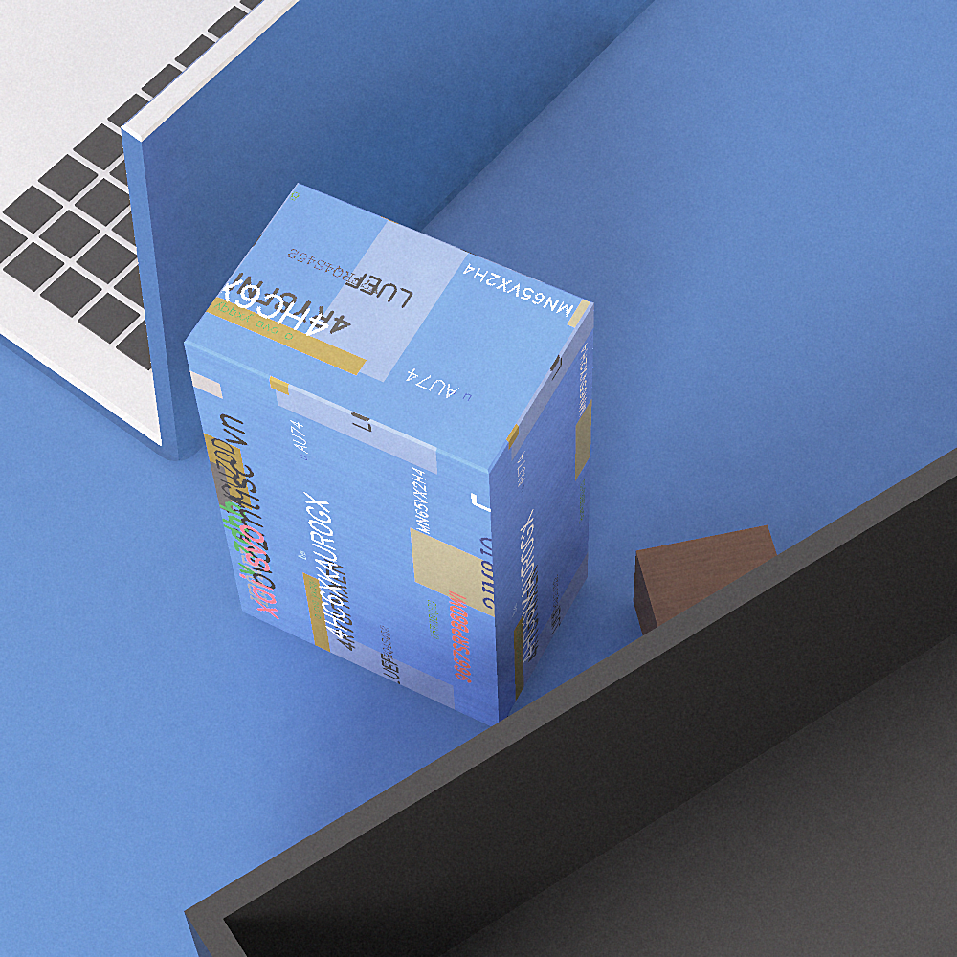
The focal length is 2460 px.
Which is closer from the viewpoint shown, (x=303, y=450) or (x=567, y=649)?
(x=303, y=450)

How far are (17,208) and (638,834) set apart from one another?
336 millimetres

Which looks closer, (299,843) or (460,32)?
(299,843)

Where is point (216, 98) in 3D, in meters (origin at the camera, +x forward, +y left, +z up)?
(0.720, 0.077, 0.111)

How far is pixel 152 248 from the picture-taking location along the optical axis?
0.74 m

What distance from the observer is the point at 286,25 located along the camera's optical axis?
728mm

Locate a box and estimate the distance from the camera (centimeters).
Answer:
(399, 449), 69.0 centimeters

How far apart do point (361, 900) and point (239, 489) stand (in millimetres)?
139

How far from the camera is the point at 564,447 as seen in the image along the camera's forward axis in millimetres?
741

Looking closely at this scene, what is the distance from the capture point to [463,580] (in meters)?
0.74

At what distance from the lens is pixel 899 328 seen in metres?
0.89

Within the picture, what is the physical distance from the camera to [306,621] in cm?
81.7

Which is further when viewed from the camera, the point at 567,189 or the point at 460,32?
the point at 567,189

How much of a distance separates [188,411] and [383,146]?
0.369 ft

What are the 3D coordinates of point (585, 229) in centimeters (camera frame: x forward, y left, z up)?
(92.1, -4.0, 9.3)

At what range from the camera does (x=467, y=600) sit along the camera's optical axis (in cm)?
74.5

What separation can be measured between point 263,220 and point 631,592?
6.98 inches

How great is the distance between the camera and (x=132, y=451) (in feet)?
2.87
